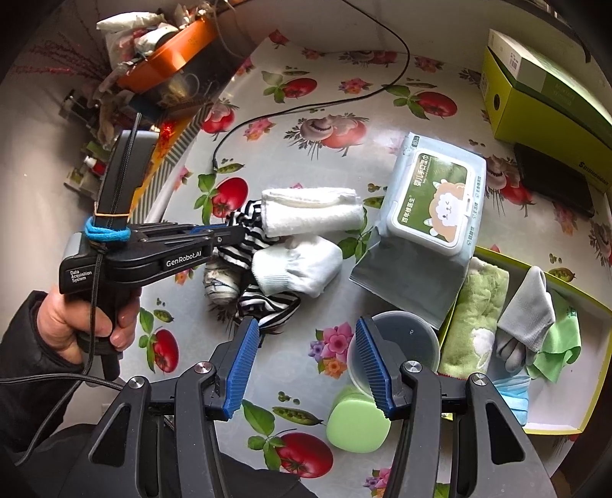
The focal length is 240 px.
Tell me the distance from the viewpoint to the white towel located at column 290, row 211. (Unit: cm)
roughly 22.8 cm
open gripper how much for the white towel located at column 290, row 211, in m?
roughly 0.046 m
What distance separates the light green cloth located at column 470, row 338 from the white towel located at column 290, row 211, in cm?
roughly 20.2 cm
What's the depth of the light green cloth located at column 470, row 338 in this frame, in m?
roughly 0.150 m
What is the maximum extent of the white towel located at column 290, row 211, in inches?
roughly 4.0 in
